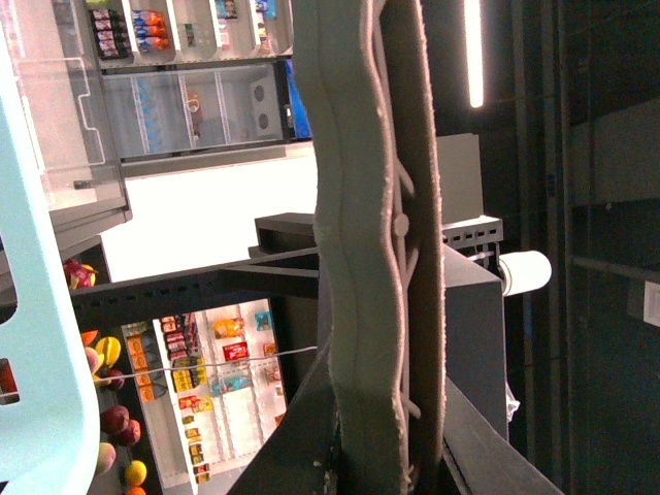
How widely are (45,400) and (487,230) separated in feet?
2.371

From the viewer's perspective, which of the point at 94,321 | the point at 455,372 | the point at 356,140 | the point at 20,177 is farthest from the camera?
the point at 94,321

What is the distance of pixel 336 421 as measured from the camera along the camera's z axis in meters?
0.069

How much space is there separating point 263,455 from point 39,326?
19.5 centimetres

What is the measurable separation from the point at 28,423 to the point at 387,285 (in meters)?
0.220

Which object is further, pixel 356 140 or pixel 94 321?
pixel 94 321

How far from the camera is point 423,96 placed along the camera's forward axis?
6.5cm

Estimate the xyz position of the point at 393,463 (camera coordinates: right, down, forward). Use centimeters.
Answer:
(1.0, 3.3, 6.4)

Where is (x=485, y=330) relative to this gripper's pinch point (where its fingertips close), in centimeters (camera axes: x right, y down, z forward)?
(9.9, 3.3, 18.1)

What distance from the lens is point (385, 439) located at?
6.4cm

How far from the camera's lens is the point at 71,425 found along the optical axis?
7.86 inches

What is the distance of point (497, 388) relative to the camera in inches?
11.45

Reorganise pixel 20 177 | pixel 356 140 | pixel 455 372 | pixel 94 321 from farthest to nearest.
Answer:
pixel 94 321
pixel 455 372
pixel 20 177
pixel 356 140

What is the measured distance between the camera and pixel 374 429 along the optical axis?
0.211 ft

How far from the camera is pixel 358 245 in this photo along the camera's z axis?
6.5 cm

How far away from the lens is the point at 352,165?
0.213 ft

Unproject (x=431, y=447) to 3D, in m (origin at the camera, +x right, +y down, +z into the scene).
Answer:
(0.017, 0.033, 0.068)

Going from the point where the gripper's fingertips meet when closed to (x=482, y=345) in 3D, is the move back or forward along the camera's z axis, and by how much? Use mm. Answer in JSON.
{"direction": "forward", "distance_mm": 183}

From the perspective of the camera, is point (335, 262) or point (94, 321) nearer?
point (335, 262)

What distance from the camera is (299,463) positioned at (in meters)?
0.060

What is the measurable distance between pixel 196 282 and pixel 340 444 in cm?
60.9

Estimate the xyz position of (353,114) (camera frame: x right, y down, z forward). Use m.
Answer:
(0.004, -0.021, 0.064)

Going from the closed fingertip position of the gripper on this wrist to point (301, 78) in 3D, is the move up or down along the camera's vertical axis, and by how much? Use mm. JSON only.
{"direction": "up", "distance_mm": 49}

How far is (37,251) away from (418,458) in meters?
0.199

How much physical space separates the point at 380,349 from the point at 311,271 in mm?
473

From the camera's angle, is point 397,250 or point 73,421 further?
point 73,421

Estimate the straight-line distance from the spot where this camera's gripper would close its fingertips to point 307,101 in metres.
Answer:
0.059
